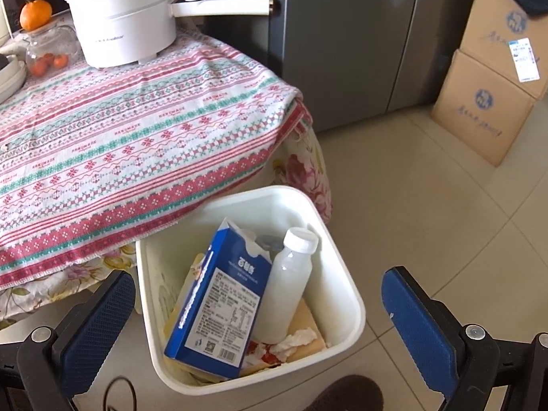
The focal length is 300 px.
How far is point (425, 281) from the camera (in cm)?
57.6
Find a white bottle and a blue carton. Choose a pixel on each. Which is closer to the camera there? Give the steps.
White bottle: pixel (288, 284), depth: about 35.3 cm
Blue carton: pixel (220, 300), depth: about 30.3 cm
Depths: 30.3 < 35.3
Answer: blue carton
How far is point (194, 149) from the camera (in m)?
0.36
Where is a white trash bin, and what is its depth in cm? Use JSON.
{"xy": [344, 296], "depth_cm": 31.4}
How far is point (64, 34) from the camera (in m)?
0.52
